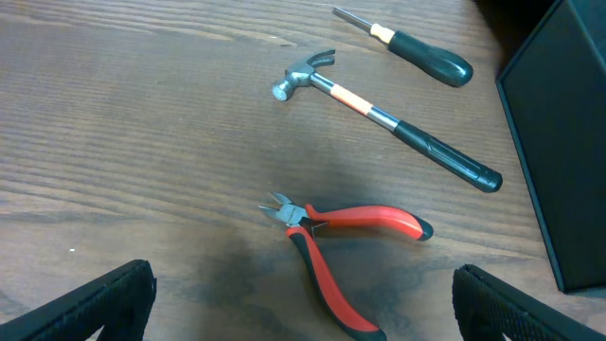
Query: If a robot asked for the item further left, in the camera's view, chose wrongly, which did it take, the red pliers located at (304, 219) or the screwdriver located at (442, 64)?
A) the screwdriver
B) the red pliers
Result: A
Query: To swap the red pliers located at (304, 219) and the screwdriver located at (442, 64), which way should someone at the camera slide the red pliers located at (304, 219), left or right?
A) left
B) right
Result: B
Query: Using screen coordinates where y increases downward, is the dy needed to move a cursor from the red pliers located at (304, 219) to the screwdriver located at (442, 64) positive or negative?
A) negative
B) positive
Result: A
